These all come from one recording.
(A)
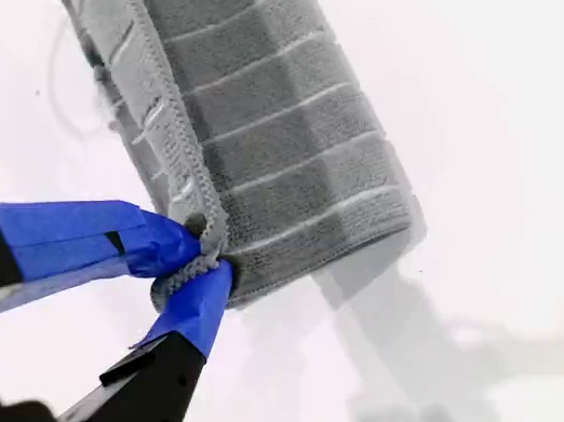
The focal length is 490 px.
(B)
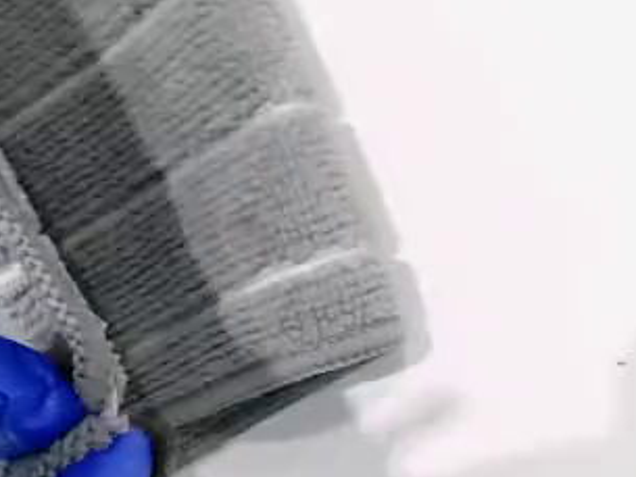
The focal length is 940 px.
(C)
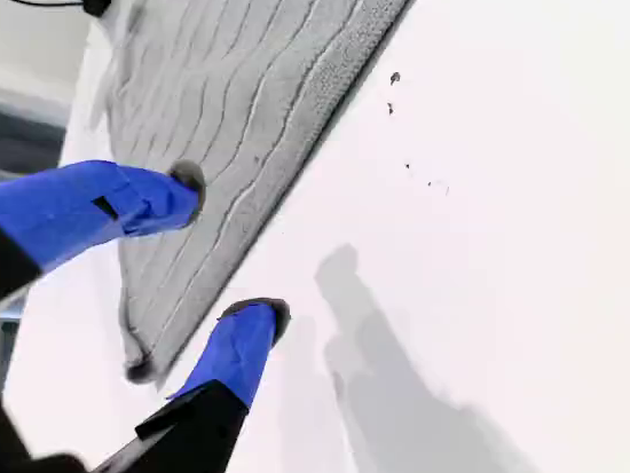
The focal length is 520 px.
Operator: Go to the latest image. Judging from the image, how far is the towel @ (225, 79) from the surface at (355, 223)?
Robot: approx. 119 millimeters
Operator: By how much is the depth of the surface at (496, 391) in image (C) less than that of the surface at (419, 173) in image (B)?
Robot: 62 millimeters
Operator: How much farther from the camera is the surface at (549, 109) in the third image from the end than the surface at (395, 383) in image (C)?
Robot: 59 millimeters
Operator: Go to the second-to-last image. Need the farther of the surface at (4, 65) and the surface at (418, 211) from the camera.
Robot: the surface at (418, 211)
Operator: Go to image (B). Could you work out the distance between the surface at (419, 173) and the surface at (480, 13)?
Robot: approx. 27 millimeters
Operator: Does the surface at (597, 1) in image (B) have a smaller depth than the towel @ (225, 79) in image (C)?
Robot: yes
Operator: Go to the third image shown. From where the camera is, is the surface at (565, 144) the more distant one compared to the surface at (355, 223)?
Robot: no
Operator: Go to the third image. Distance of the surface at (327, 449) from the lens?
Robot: approx. 141 millimeters
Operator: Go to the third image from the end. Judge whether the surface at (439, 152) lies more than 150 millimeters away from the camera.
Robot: yes
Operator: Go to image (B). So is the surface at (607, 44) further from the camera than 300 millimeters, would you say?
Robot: no
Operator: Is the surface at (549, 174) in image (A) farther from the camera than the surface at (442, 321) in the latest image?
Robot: yes
